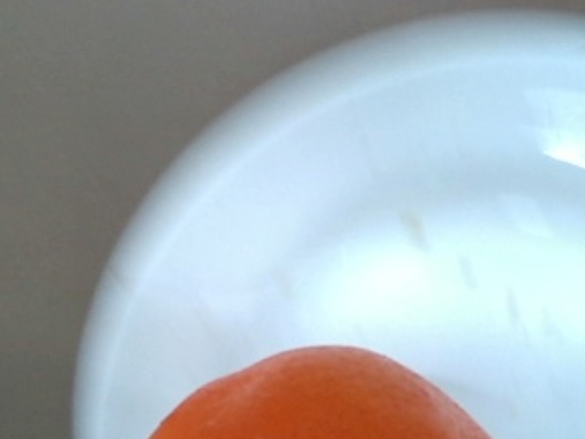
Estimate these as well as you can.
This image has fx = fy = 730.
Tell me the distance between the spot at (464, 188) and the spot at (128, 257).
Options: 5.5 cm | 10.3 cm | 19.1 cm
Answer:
10.3 cm
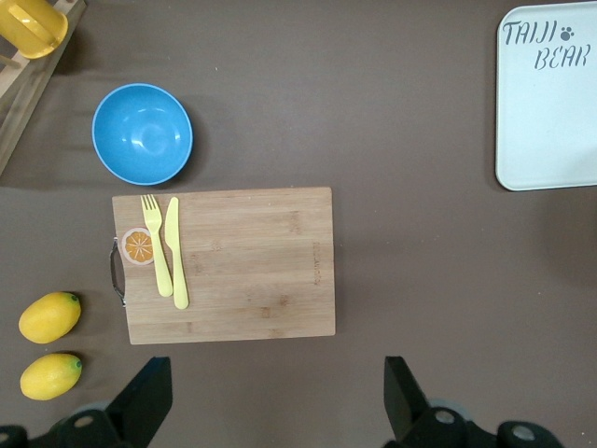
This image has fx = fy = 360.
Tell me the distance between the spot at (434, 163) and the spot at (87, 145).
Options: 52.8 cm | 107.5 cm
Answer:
52.8 cm
